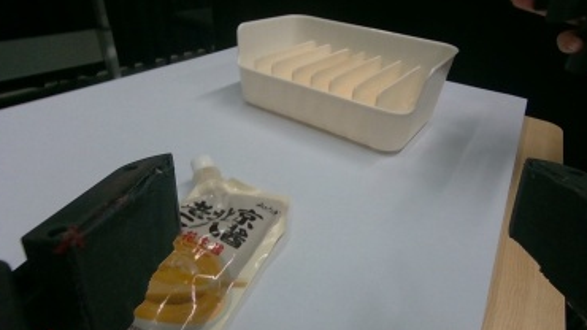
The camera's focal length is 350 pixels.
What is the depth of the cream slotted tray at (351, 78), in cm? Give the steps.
Physical size ≈ 23.7 cm
Opposite edges: (238, 61), (435, 101)
Size in pixels = sqrt((435 - 238)^2 + (101 - 61)^2) = 201 px
Distance = focal length * physical size / size in pixels = 350 * 23.7 / 201 = 41.3 cm
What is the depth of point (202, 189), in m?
0.265
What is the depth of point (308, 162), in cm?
33.4
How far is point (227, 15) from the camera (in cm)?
153.0
